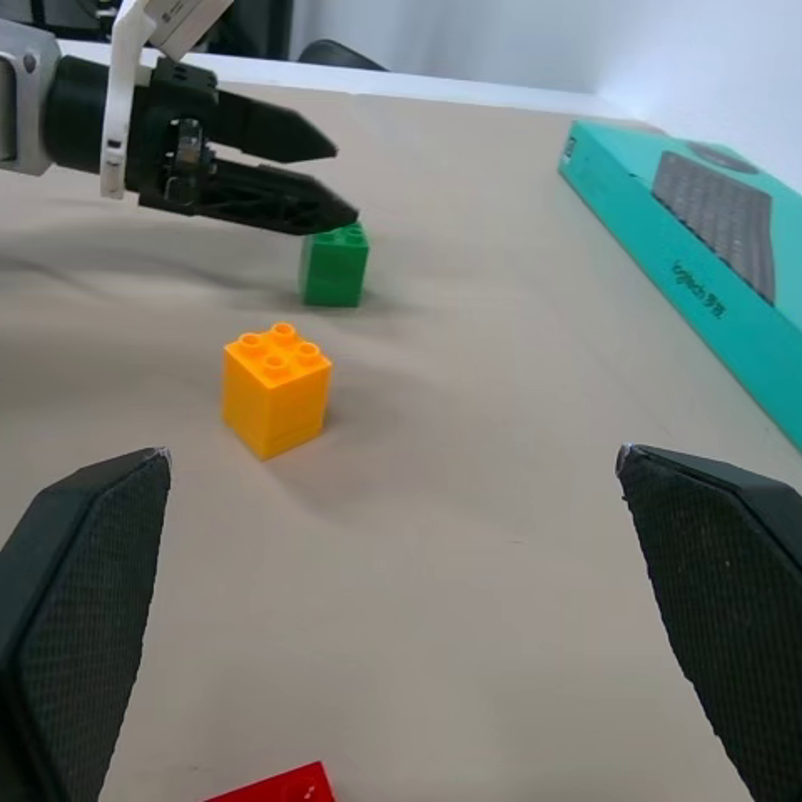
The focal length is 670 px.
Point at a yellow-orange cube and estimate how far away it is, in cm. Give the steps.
Pixel: (276, 375)
Opposite edges: (277, 323), (277, 453)
Apparent size = 453 − 323 = 130 px
True size ≈ 5.0 cm
Distance = focal length × true size ÷ apparent size = 670 × 5.0 ÷ 130 = 25.8 cm
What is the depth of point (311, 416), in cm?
26.2
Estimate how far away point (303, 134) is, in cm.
33.2
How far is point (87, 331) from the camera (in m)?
0.298
